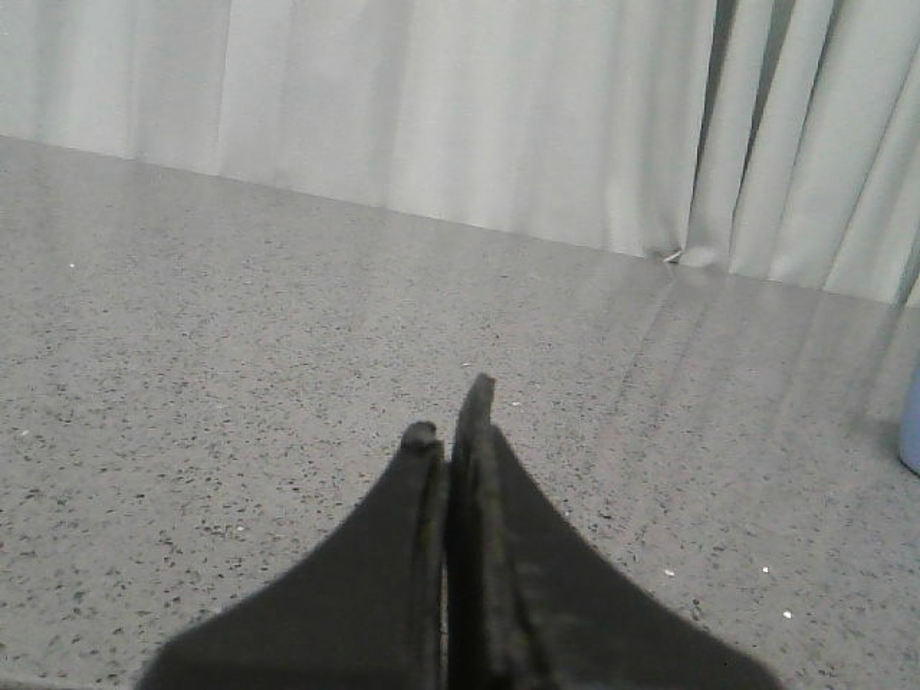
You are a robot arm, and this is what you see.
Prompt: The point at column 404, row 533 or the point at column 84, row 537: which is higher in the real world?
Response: point at column 404, row 533

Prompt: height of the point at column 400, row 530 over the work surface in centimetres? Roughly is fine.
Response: 11

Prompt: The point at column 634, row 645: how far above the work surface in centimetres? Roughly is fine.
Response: 12

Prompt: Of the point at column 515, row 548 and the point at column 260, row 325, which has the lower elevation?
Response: point at column 260, row 325

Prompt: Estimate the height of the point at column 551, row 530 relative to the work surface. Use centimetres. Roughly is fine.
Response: 12

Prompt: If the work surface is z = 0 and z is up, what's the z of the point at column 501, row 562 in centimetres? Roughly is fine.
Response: 12

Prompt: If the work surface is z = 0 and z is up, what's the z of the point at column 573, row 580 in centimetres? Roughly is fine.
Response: 12

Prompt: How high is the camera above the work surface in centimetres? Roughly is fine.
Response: 17

